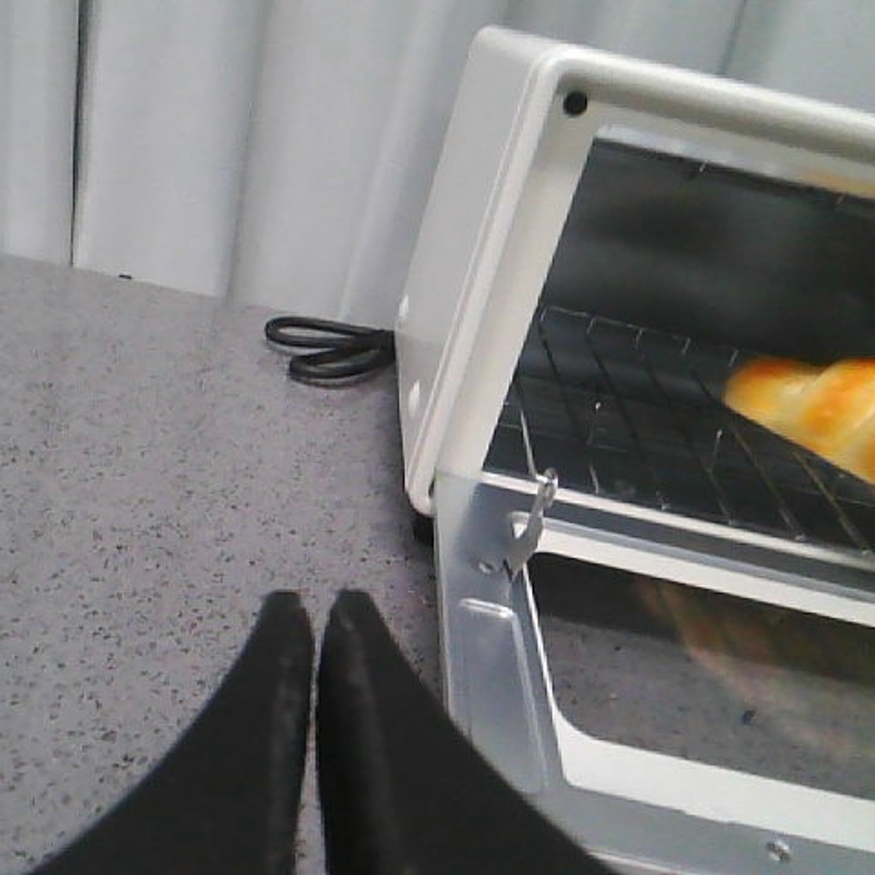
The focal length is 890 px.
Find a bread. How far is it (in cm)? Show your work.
Location: (841, 411)
Endpoints: (810, 449), (858, 359)
Apparent size = √((858 − 810)² + (449 − 359)²) = 102 px
Real size ≈ 4.0 cm
Depth = focal length × real size / apparent size = 890 × 4.0 / 102 = 34.9 cm
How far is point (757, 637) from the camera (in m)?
0.368
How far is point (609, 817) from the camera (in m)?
0.224
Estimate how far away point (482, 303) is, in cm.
31.5
